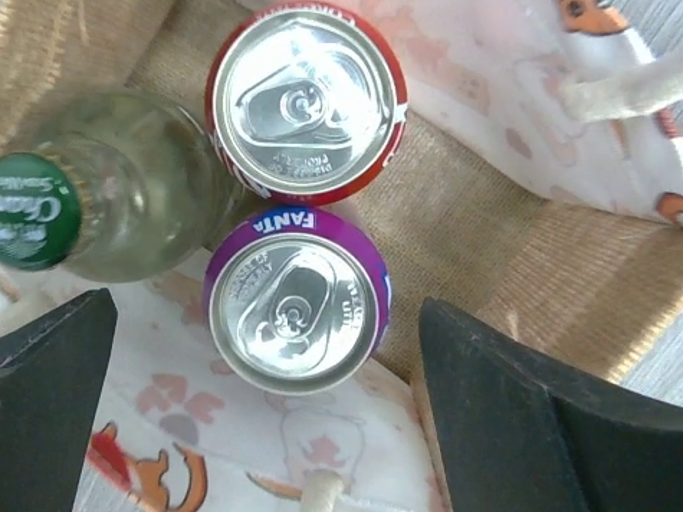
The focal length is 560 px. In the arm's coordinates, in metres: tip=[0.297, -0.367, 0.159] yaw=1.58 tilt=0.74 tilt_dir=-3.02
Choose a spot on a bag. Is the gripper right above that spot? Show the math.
Bag: pixel (534, 271)
Going straight down, the gripper lands at: (273, 284)
Gap right in the picture ≈ 0.097 m
Gap up in the picture ≈ -0.003 m
Picture right, in the arm's axes = (cos(yaw), sin(yaw)) = (cos(1.58), sin(1.58)) = (-0.009, 1.000)
Picture up, in the arm's axes = (-sin(yaw), cos(yaw)) = (-1.000, -0.009)
Move = gap right · picture right + gap up · picture up = 0.097 · (-0.009, 1.000) + (-0.003) · (-1.000, -0.009) = (0.002, 0.097) m
New position = tip + move = (0.297, -0.367) + (0.002, 0.097) = (0.299, -0.270) m
Length of the move = √(0.002² + 0.097²) = 0.097 m
Lined up (within 0.02 m)? 0.097 ≥ 0.02, so no
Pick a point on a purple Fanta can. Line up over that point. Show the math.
Purple Fanta can: pixel (298, 299)
Going straight down, the gripper lands at: (273, 284)
Gap right in the picture ≈ 0.008 m
Gap up in the picture ≈ -0.005 m
Picture right, in the arm's axes = (cos(yaw), sin(yaw)) = (cos(1.58), sin(1.58)) = (-0.009, 1.000)
Picture up, in the arm's axes = (-sin(yaw), cos(yaw)) = (-1.000, -0.009)
Move = gap right · picture right + gap up · picture up = 0.008 · (-0.009, 1.000) + (-0.005) · (-1.000, -0.009) = (0.005, 0.008) m
New position = tip + move = (0.297, -0.367) + (0.005, 0.008) = (0.302, -0.359) m
Length of the move = √(0.005² + 0.008²) = 0.009 m
Lined up already (within 0.02 m)? 0.009 < 0.02, so yes
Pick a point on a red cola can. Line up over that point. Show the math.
Red cola can: pixel (306, 102)
Going straight down, the gripper lands at: (273, 284)
Gap right in the picture ≈ 0.010 m
Gap up in the picture ≈ 0.055 m
Picture right, in the arm's axes = (cos(yaw), sin(yaw)) = (cos(1.58), sin(1.58)) = (-0.009, 1.000)
Picture up, in the arm's axes = (-sin(yaw), cos(yaw)) = (-1.000, -0.009)
Move = gap right · picture right + gap up · picture up = 0.010 · (-0.009, 1.000) + 0.055 · (-1.000, -0.009) = (-0.055, 0.010) m
New position = tip + move = (0.297, -0.367) + (-0.055, 0.010) = (0.242, -0.357) m
Length of the move = √((-0.055)² + 0.010²) = 0.056 m
Lined up already (within 0.02 m)? 0.056 ≥ 0.02, so no
